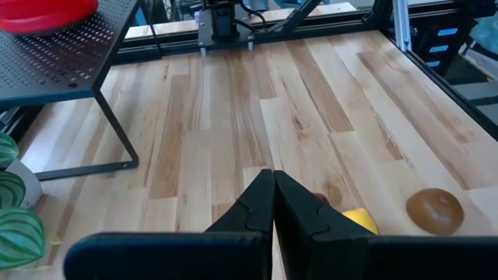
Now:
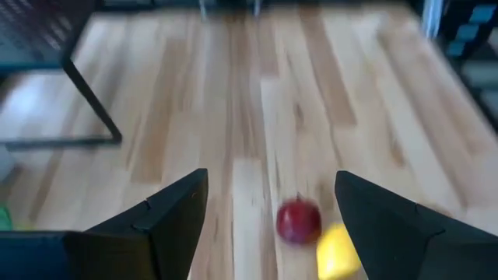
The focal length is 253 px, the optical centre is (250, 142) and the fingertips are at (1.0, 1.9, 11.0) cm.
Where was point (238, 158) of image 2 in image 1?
[247, 167]
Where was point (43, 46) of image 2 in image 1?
[77, 78]
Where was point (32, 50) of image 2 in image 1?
[67, 82]
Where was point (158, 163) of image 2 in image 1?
[173, 179]
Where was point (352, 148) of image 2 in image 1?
[351, 149]
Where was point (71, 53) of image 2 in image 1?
[100, 85]
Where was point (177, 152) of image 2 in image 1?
[190, 168]
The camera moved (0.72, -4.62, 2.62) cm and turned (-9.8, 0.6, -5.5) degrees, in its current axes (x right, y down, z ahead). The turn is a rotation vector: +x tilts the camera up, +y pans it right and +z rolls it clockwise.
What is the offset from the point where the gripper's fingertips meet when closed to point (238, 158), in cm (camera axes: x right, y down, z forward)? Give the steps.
Same point in image 1: (247, 167)
Lens distortion: small
With the camera's turn undone = (247, 167) rotated by (9.8, -0.6, 5.5) degrees = (244, 123)
Disparity in y = 123 - 158 = -35 px
Pixels from centre = 123 - 142 = -19 px
Depth = (focal length × move down - pixels from centre × move ahead) / disparity = (253 × (-4.62) - (-19) × 2.62) / (-35) = (-1168.86 - (-49.78)) / (-35) = -1119.08 / (-35) = 32.0 cm
Right of the camera = (x - centre x) × depth / focal length = (238 - 250) × 32.0 / 253 = -1.5 cm
Down from the camera = (y - centre y) × depth / focal length = (158 - 142) × 32.0 / 253 = 2.0 cm
From the fingertips = (right, down, depth) - fingertips = (-1.5, 2.0, 32.0) - (1.0, 1.9, 11.0) = (-2.5, 0.1, 21.0) cm
Between the fingers? no
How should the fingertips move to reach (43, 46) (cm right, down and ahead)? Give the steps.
Same point in image 1: (77, 78)
Lens distortion: small
With the camera's turn undone = (77, 78) rotated by (9.8, -0.6, 5.5) degrees = (71, 11)
Disparity in y = 11 - 46 = -35 px
Pixels from centre = 11 - 142 = -131 px
Depth = (focal length × move down - pixels from centre × move ahead) / disparity = (253 × (-4.62) - (-131) × 2.62) / (-35) = (-1168.86 - (-343.22)) / (-35) = -825.64 / (-35) = 23.6 cm
Right of the camera ≈ -19.6 cm
Down from the camera ≈ -9.1 cm
From the fingertips = (right, down, depth) - fingertips = (-19.6, -9.1, 23.6) - (1.0, 1.9, 11.0) = (-20.6, -11.0, 12.6) cm
Between the fingers? no
